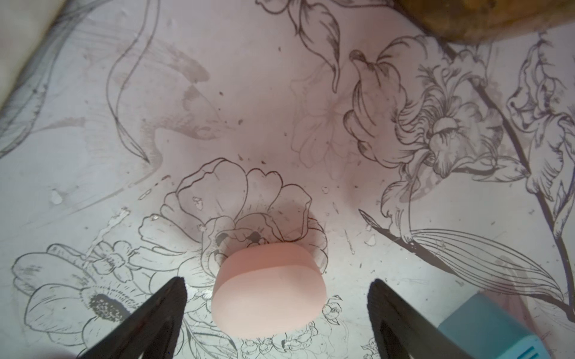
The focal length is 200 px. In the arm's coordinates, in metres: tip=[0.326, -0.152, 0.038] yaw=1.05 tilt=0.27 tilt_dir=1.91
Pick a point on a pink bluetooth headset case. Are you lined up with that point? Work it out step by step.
Pink bluetooth headset case: pixel (269, 288)
Spot straight below the gripper: (277, 284)
Error right in the picture ≈ -0.003 m
Error up in the picture ≈ -0.002 m
Picture right, in the arm's axes = (cos(yaw), sin(yaw)) = (cos(1.05), sin(1.05)) = (0.498, 0.867)
Picture up, in the arm's axes = (-sin(yaw), cos(yaw)) = (-0.867, 0.498)
Move = error right × picture right + error up × picture up = -0.003 × (0.498, 0.867) + (-0.002) × (-0.867, 0.498) = (0.000, -0.004) m
New position = tip + move = (0.326, -0.152) + (0.000, -0.004) = (0.326, -0.156) m
Distance to move = √(0.000² + (-0.004)²) = 0.004 m
Lined up (within 0.02 m)? 0.004 < 0.02, so yes
